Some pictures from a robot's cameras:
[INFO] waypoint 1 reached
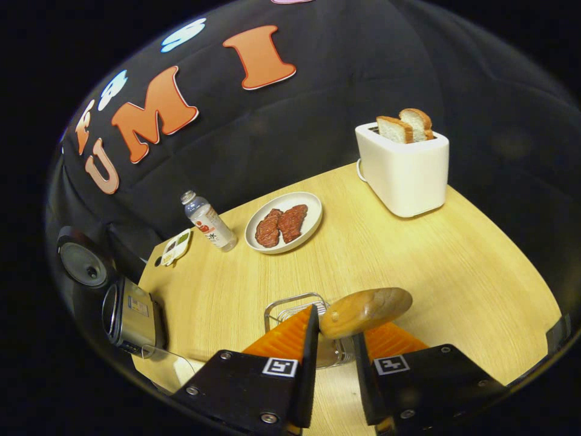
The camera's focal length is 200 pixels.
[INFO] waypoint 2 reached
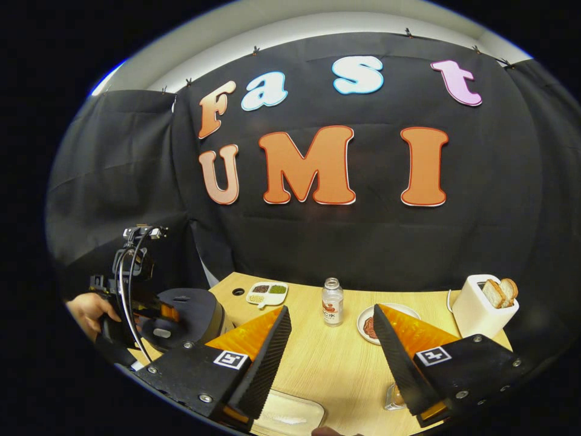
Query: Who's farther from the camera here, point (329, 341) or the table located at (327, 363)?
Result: point (329, 341)
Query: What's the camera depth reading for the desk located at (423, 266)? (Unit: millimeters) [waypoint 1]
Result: 237
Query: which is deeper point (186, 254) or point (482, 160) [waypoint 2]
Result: point (186, 254)
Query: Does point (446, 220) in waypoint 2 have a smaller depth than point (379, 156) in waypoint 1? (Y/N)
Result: N
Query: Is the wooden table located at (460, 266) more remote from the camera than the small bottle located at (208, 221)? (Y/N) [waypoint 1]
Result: N
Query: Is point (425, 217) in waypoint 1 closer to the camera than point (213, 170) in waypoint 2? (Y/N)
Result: Y
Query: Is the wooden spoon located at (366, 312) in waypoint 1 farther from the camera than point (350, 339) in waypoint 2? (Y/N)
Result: N
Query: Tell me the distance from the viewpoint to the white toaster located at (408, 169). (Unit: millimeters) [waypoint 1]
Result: 247
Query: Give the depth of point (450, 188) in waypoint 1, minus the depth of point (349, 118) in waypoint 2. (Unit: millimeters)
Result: -243
